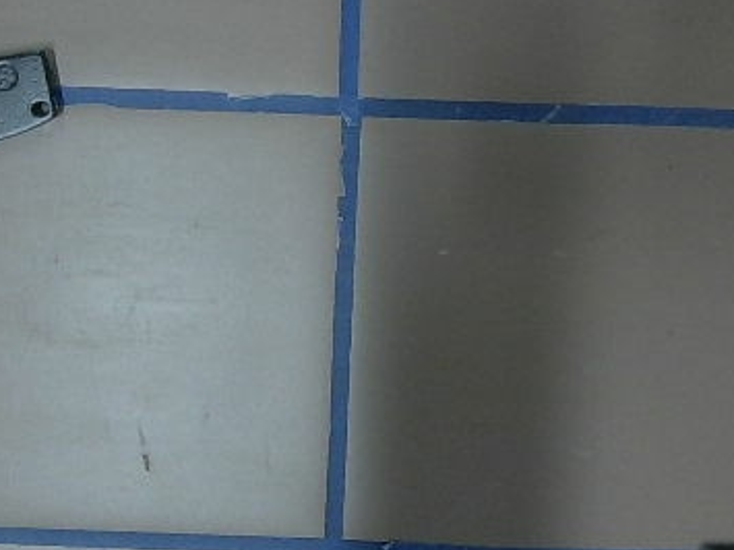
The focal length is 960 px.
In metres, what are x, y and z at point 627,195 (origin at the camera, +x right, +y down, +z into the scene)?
(0.135, -0.042, 0.504)

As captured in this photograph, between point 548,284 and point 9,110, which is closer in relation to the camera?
point 9,110

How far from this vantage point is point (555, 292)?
511 millimetres

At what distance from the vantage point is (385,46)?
1.593ft

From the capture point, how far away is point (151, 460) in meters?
0.52

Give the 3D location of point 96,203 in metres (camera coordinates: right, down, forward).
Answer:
(-0.141, -0.037, 0.494)

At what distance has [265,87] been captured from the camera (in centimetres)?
48.7

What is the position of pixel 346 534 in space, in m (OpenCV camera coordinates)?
(-0.012, 0.141, 0.530)

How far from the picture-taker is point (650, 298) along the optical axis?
20.21 inches

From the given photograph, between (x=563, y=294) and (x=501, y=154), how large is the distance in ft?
0.27

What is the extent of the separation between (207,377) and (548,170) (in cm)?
21.0

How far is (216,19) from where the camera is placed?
1.573 feet

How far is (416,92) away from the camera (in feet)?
1.61

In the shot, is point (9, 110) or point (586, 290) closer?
point (9, 110)

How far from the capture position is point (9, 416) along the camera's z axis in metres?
0.51

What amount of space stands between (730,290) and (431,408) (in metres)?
0.17

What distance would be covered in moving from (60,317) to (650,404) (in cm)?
31.7

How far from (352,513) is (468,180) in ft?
0.63

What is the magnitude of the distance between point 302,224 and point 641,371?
0.644ft

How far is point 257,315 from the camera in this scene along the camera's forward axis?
1.665 ft
